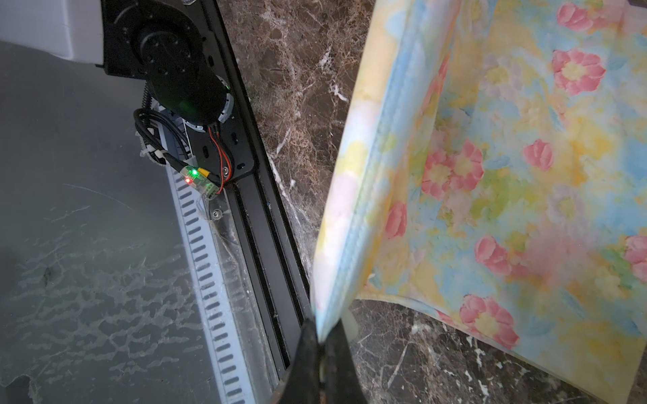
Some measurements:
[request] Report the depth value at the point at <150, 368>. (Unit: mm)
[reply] ~261 millimetres.
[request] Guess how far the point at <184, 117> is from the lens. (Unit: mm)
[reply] ~257 millimetres.
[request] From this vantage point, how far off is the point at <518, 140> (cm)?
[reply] ~22.4 centimetres.
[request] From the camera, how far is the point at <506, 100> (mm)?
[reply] ~229 millimetres.
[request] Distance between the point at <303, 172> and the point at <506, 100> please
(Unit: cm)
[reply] ~22.4 centimetres.
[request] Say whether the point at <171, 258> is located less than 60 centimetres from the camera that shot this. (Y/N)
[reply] Y.
